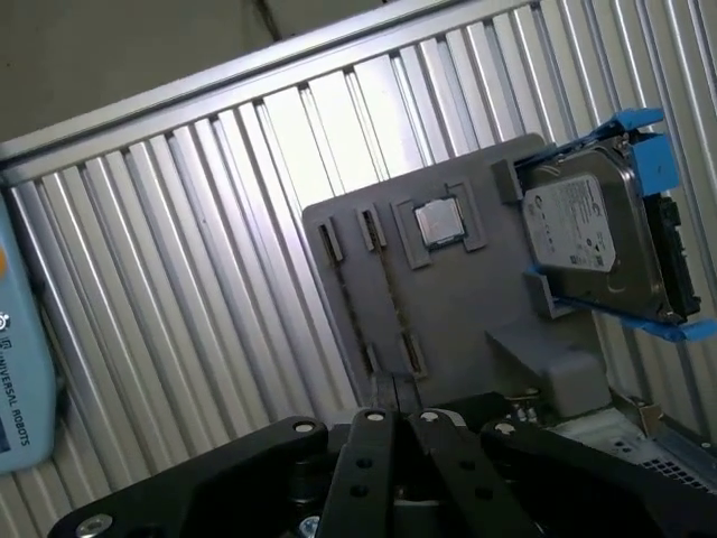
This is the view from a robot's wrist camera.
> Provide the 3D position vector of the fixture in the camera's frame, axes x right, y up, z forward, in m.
(0.092, -0.018, 0.365)
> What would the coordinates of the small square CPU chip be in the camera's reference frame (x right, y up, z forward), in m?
(0.063, 0.041, 0.348)
